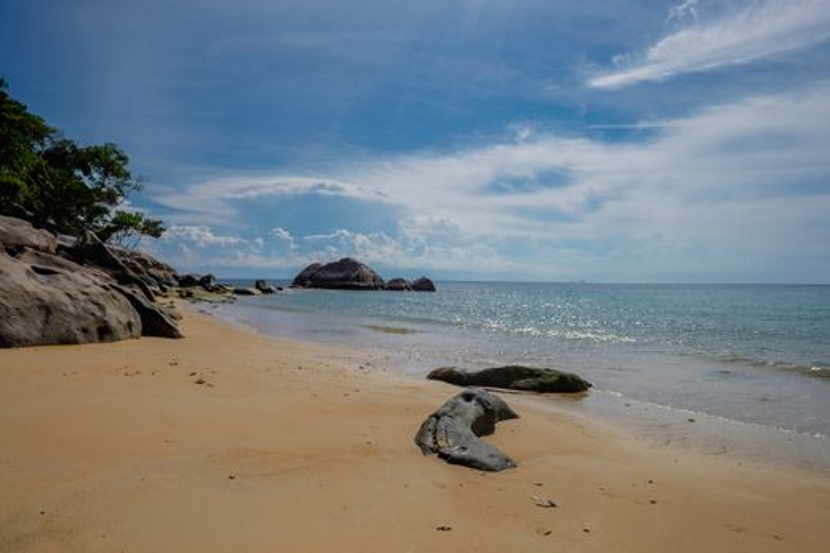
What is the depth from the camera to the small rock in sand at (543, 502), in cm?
473.0
